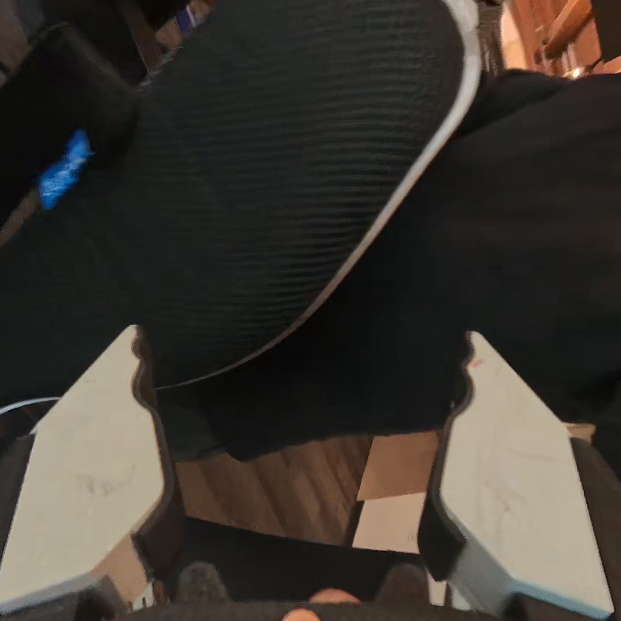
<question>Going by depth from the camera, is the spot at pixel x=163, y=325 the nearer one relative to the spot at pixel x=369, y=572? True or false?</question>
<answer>True</answer>
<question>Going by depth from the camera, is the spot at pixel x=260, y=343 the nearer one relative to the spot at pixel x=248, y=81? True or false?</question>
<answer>False</answer>
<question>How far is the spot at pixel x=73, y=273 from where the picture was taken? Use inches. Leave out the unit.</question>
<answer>7.4</answer>
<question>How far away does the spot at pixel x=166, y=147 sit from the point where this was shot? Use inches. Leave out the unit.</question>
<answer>7.2</answer>
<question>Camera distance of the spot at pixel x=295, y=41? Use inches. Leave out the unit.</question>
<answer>6.5</answer>
